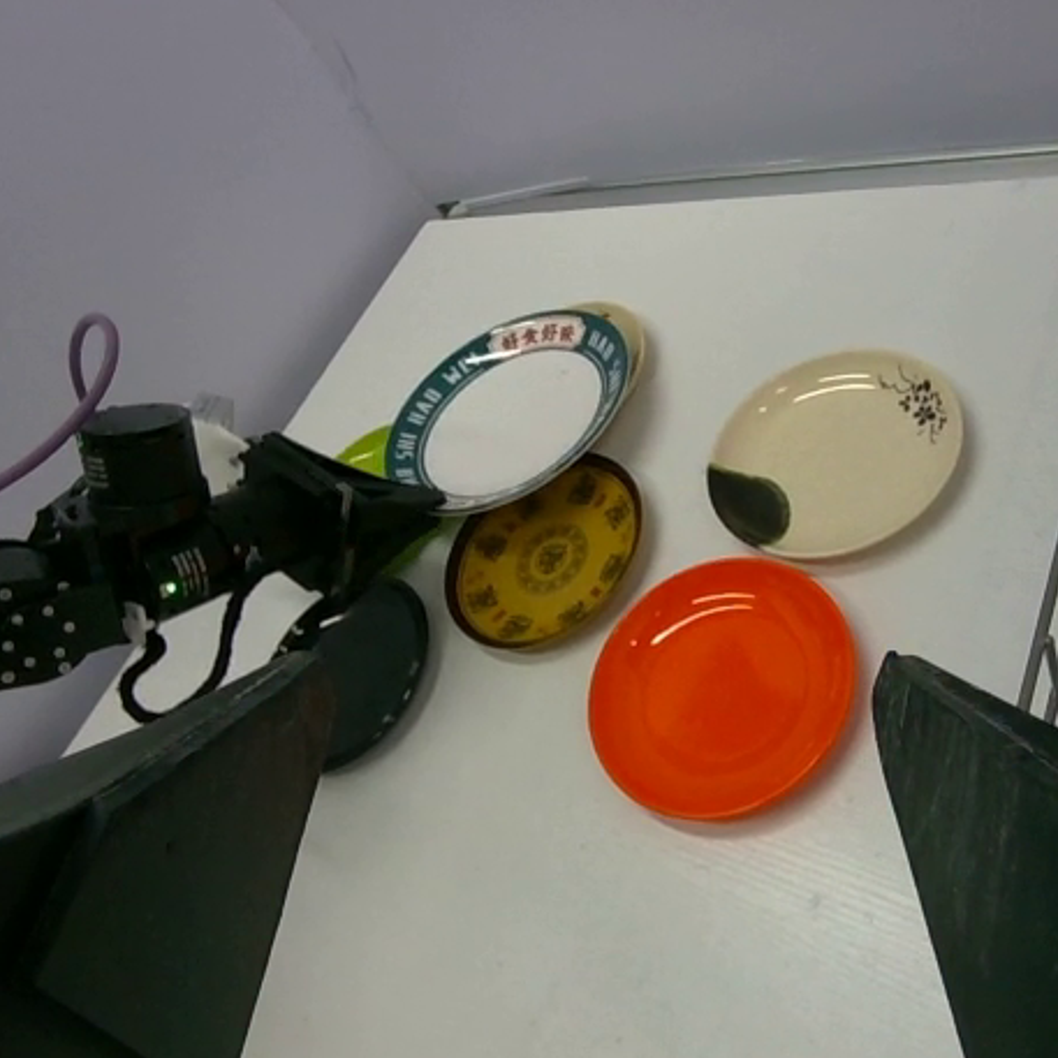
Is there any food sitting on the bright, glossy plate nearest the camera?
No, it's empty.
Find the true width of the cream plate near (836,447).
Approx. 0.151 m
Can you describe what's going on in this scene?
A black robot arm on the left is gripping a white plate with a patterned rim above a white table. Several other plates in different colours and designs are spread across the table, and two dark gripper fingers frame the view at the bottom. Plain pale walls stand behind the table.
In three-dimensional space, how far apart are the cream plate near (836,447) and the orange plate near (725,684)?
Approx. 0.161 m
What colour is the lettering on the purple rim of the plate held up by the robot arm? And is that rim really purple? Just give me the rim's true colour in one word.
Teal
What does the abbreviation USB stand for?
Universal Serial Bus
